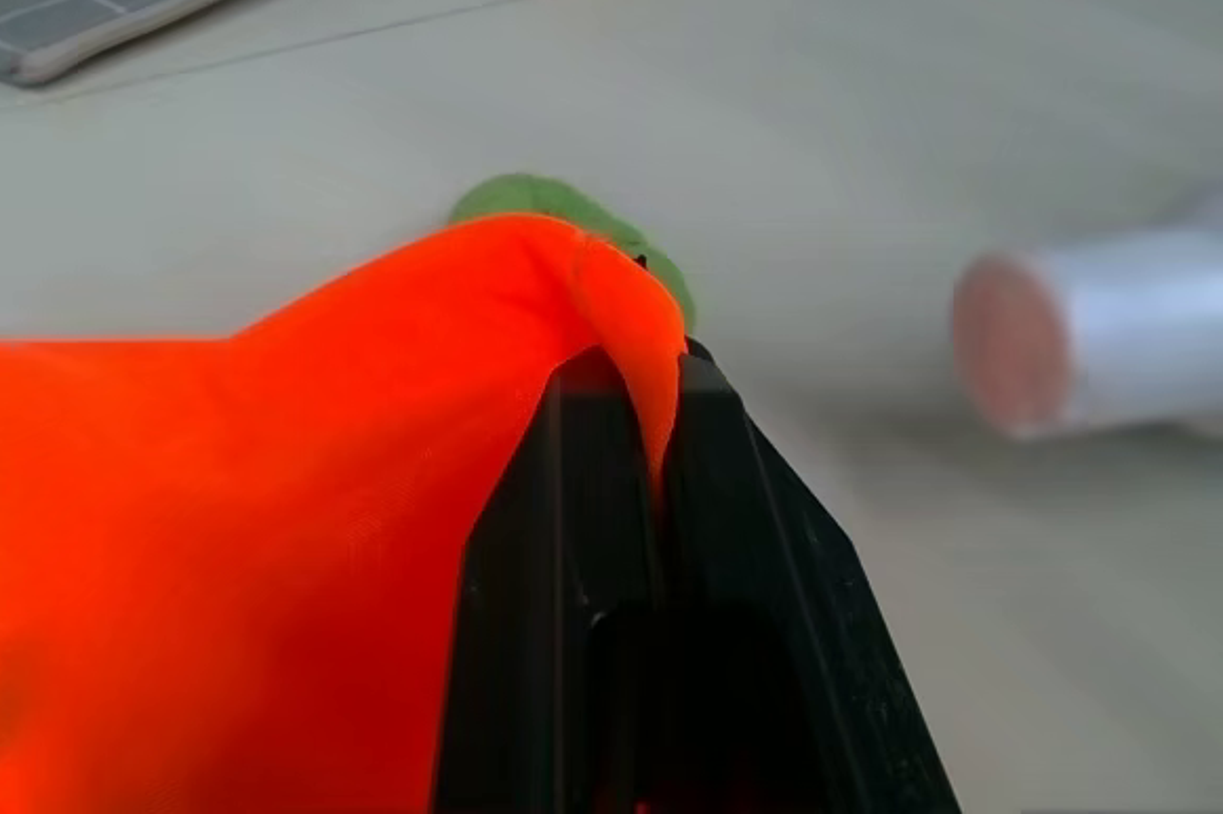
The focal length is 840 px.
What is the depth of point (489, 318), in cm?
11.5
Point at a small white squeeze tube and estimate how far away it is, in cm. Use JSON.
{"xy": [1108, 333], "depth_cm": 11.5}
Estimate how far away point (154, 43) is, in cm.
31.4
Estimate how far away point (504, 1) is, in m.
0.356
